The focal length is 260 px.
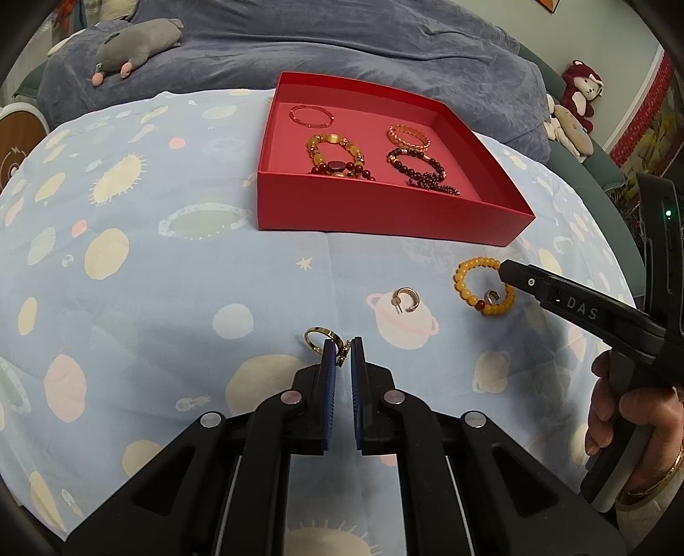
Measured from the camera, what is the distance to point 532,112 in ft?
2.769

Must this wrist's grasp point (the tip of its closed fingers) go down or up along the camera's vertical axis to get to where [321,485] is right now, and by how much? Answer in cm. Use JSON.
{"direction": "down", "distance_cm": 7.2}

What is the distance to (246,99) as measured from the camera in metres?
0.287

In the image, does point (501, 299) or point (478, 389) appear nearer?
point (478, 389)

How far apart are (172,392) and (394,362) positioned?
0.129 metres

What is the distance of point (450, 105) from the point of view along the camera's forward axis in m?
0.734

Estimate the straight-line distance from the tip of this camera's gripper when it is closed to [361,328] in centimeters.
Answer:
2.9

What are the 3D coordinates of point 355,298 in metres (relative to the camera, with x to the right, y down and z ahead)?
(0.008, 0.013, 0.166)

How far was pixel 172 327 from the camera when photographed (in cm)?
12.8

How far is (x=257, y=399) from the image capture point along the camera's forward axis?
12.2cm

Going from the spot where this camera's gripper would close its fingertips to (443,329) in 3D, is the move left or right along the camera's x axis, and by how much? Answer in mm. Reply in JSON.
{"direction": "right", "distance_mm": 70}

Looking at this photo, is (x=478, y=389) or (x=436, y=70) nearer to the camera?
(x=478, y=389)

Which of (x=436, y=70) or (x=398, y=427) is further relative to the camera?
(x=436, y=70)

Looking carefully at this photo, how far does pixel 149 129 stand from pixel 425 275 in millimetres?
345

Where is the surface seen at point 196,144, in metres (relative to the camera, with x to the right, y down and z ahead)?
(-0.150, -0.137, 0.215)

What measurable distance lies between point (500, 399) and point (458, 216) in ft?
0.467

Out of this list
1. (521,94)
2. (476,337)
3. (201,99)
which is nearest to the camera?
(476,337)

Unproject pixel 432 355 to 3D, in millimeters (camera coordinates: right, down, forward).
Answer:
(58, 50, 157)

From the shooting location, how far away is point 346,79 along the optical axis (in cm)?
27.6

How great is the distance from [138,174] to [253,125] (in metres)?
0.138

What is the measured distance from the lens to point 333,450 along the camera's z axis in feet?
0.379

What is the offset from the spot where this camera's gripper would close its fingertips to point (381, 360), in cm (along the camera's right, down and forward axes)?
(2.3, 1.4, 1.8)

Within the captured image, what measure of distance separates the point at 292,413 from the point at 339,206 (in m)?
0.131

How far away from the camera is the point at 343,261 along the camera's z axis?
179mm

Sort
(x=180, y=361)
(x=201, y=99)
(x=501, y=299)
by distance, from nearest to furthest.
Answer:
(x=180, y=361) → (x=501, y=299) → (x=201, y=99)

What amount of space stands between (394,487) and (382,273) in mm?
139

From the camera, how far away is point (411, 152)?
278 mm
